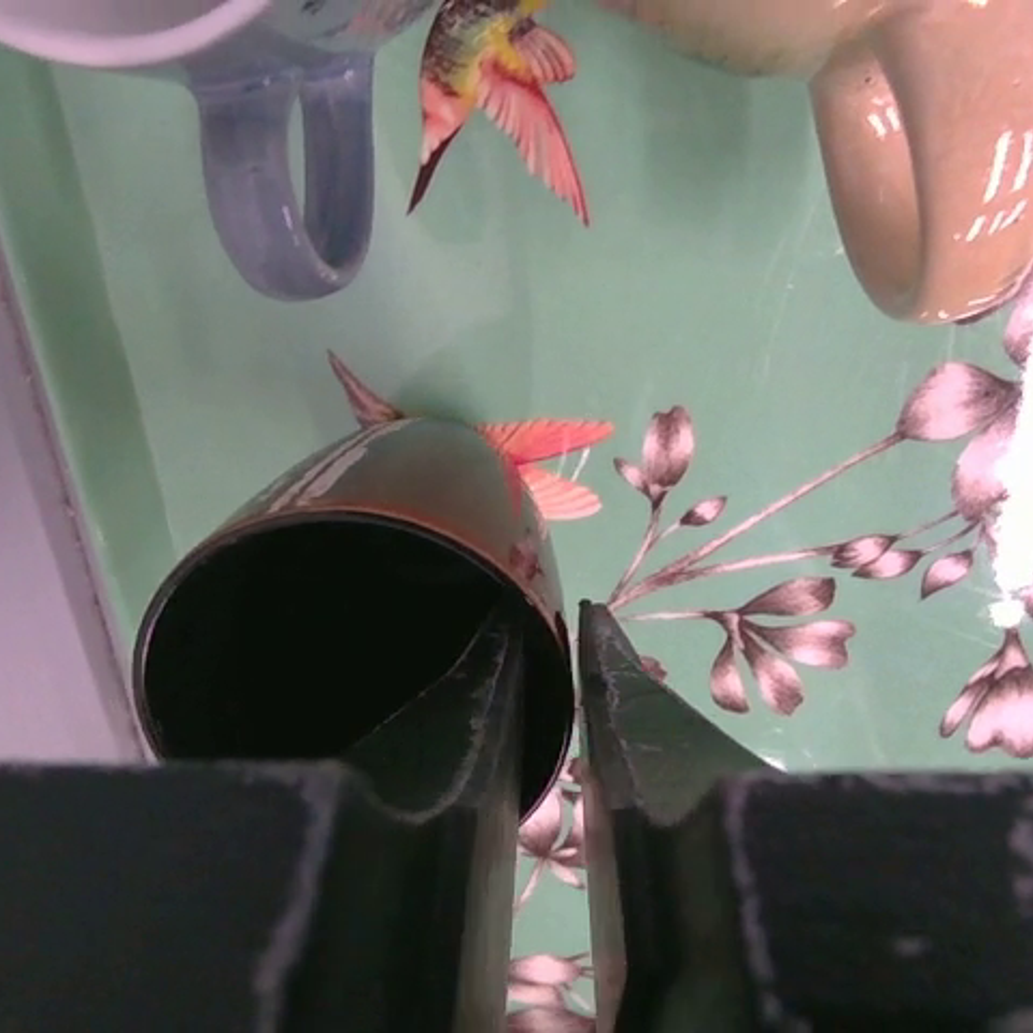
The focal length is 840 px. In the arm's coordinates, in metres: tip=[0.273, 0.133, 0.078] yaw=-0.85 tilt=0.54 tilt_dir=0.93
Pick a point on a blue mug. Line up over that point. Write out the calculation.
Blue mug: at (257, 59)
Spot straight below the gripper: (552, 622)
Gap right in the image ≈ -0.035 m
Gap up in the image ≈ 0.088 m
Image right, in the arm's axes = (cos(yaw), sin(yaw)) = (cos(-0.85), sin(-0.85)) = (0.660, -0.751)
Image up, in the arm's axes = (-sin(yaw), cos(yaw)) = (0.751, 0.660)
Move = gap right × image right + gap up × image up = -0.035 × (0.660, -0.751) + 0.088 × (0.751, 0.660) = (0.043, 0.084) m
New position = tip + move = (0.273, 0.133) + (0.043, 0.084) = (0.316, 0.217) m
Length of the move = √(0.043² + 0.084²) = 0.094 m
Already lined up (within 0.02 m)? 0.094 ≥ 0.02, so no
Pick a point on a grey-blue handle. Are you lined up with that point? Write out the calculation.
Grey-blue handle: at (300, 252)
Spot straight below the gripper: (552, 622)
Gap right in the image ≈ -0.036 m
Gap up in the image ≈ 0.064 m
Image right, in the arm's axes = (cos(yaw), sin(yaw)) = (cos(-0.85), sin(-0.85)) = (0.660, -0.751)
Image up, in the arm's axes = (-sin(yaw), cos(yaw)) = (0.751, 0.660)
Move = gap right × image right + gap up × image up = -0.036 × (0.660, -0.751) + 0.064 × (0.751, 0.660) = (0.024, 0.069) m
New position = tip + move = (0.273, 0.133) + (0.024, 0.069) = (0.297, 0.202) m
Length of the move = √(0.024² + 0.069²) = 0.073 m
Lined up (within 0.02 m)? 0.073 ≥ 0.02, so no
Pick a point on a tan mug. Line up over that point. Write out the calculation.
Tan mug: at (930, 91)
Spot straight below the gripper: (552, 622)
Gap right in the image ≈ 0.049 m
Gap up in the image ≈ 0.082 m
Image right, in the arm's axes = (cos(yaw), sin(yaw)) = (cos(-0.85), sin(-0.85)) = (0.660, -0.751)
Image up, in the arm's axes = (-sin(yaw), cos(yaw)) = (0.751, 0.660)
Move = gap right × image right + gap up × image up = 0.049 × (0.660, -0.751) + 0.082 × (0.751, 0.660) = (0.094, 0.017) m
New position = tip + move = (0.273, 0.133) + (0.094, 0.017) = (0.367, 0.150) m
Length of the move = √(0.094² + 0.017²) = 0.096 m
Already lined up (within 0.02 m)? 0.096 ≥ 0.02, so no
